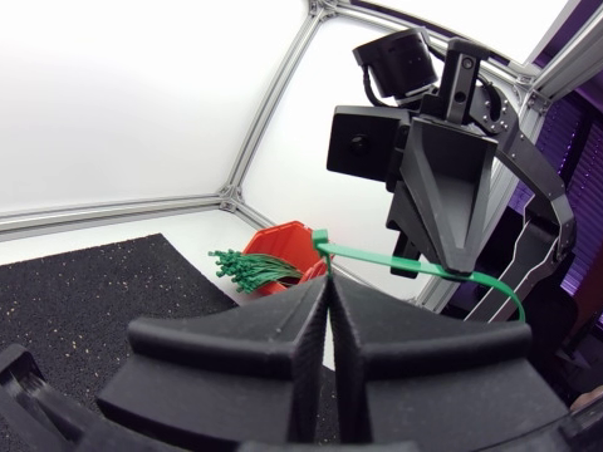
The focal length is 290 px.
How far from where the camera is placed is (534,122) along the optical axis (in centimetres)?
52.8

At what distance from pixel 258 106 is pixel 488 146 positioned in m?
0.844

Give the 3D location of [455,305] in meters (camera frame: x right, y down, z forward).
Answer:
(0.674, 0.369, 1.103)

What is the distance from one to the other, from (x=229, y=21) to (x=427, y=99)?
64.4 centimetres

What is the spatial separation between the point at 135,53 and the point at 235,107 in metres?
0.384

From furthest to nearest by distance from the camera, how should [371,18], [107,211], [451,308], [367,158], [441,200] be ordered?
[451,308] > [371,18] > [107,211] > [367,158] > [441,200]

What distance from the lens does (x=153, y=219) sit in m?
0.673

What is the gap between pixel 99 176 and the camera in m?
0.514

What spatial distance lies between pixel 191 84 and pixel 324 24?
49.2cm

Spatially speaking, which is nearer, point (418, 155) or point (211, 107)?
point (418, 155)

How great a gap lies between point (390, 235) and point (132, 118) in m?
0.725

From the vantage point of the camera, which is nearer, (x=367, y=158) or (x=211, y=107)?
(x=367, y=158)

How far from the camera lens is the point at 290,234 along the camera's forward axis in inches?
29.54

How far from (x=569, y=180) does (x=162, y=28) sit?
9.195ft

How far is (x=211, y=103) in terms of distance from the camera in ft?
2.263

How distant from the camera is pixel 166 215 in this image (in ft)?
2.364

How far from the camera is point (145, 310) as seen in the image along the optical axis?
40.1 centimetres

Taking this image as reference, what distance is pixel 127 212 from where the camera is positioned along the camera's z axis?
1.933 feet

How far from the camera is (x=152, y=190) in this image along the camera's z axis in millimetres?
683

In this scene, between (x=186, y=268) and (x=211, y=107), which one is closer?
(x=186, y=268)

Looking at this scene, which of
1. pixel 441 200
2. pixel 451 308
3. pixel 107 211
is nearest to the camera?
pixel 441 200

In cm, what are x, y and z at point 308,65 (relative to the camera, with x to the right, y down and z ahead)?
(1.3, -50.6, 80.3)

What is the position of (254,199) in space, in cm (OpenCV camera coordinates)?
(-15.9, -8.9, 94.5)
